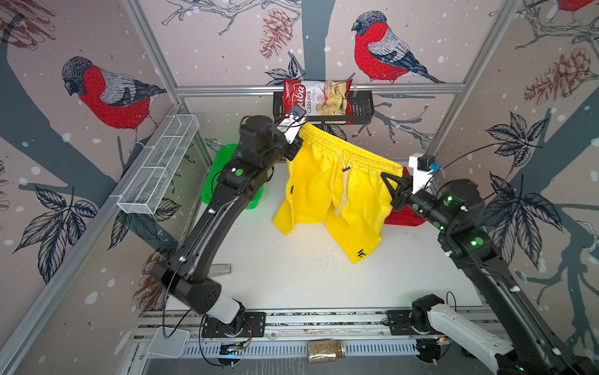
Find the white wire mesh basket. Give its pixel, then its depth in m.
(179, 130), 0.929 m
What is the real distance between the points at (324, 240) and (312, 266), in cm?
11.6
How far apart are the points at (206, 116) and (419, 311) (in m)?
1.129
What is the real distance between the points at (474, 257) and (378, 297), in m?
0.452
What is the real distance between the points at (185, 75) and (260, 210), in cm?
63.5
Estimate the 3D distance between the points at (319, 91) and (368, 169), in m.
0.403
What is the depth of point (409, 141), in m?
1.189
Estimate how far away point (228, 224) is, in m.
0.450
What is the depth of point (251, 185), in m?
0.467
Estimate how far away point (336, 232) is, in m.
0.963
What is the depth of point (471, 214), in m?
0.430
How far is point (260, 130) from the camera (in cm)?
45.7
